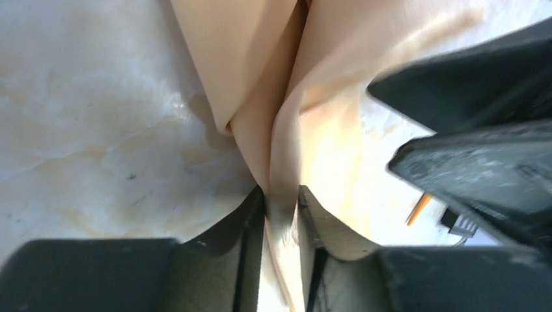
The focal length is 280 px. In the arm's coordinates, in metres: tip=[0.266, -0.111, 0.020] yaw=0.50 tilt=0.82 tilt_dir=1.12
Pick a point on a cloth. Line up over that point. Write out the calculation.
Cloth: pixel (286, 53)
Spot straight below the gripper: (280, 192)
Gap right in the picture ≈ 0.008 m
Gap up in the picture ≈ 0.069 m
Picture right, in the arm's axes = (cos(yaw), sin(yaw)) = (cos(0.50), sin(0.50)) = (0.878, 0.479)
Picture up, in the arm's axes = (-sin(yaw), cos(yaw)) = (-0.479, 0.878)
Move = gap right × picture right + gap up × picture up = 0.008 × (0.878, 0.479) + 0.069 × (-0.479, 0.878) = (-0.026, 0.064) m
Goal = tip + move = (0.266, -0.111) + (-0.026, 0.064) = (0.240, -0.047) m
Length of the move = √((-0.026)² + 0.064²) = 0.069 m
Lined up already (within 0.02 m)? 0.069 ≥ 0.02, so no
